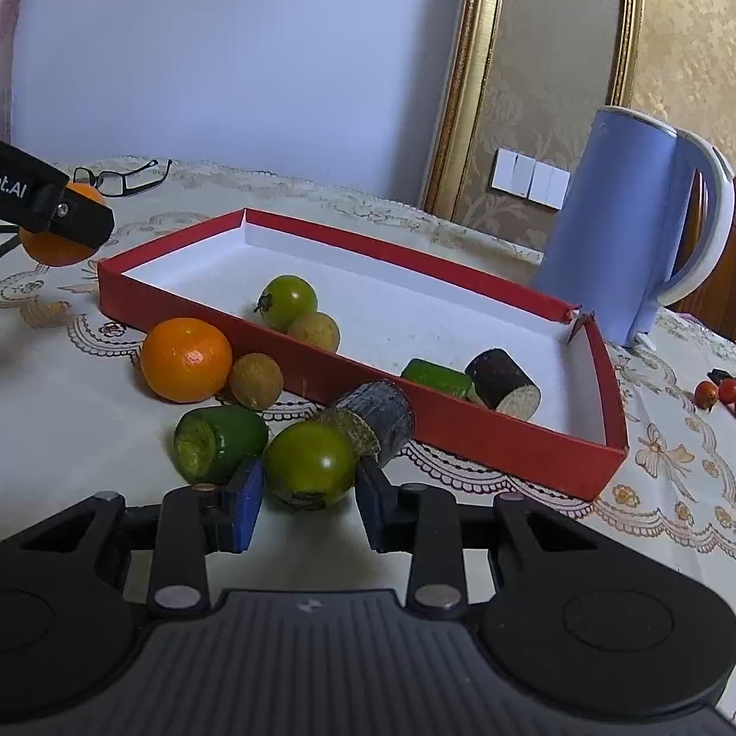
Query: On a slide of this picture viewed from its reverse side, which way from the green fruit at (308, 461) is the blue kettle, right or left?
Result: Left
Query: Is it wrong to say that the blue kettle sits right of the green tomato at (285, 298) from the camera's point of view?
Result: No
Query: In the OpenGL convention, where the camera looks down the negative z axis, which object has a z value nearer to zero, the tan fruit at (255, 381) or the blue kettle?
Result: The tan fruit
Query: Cutting a taut straight cable from the camera to each object, which object, the tan fruit at (255, 381) or the blue kettle, gets the longer cable?
Result: The blue kettle
Query: Reading the photo row by row from the top, which of the green fruit at (308, 461) or the blue kettle would you reach first?
Result: The blue kettle
